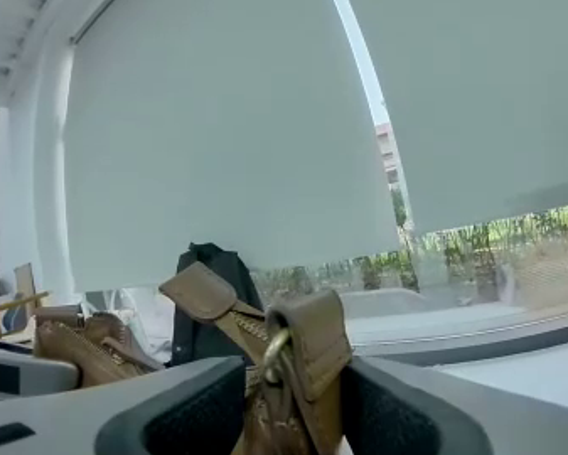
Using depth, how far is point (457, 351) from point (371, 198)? Estimated: 0.505 metres.
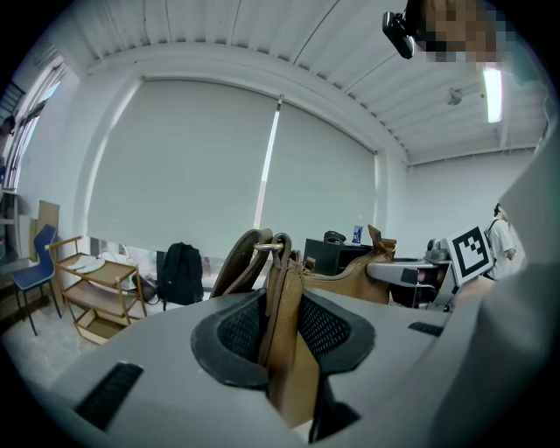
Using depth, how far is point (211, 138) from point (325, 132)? Estimated: 1.345 metres.
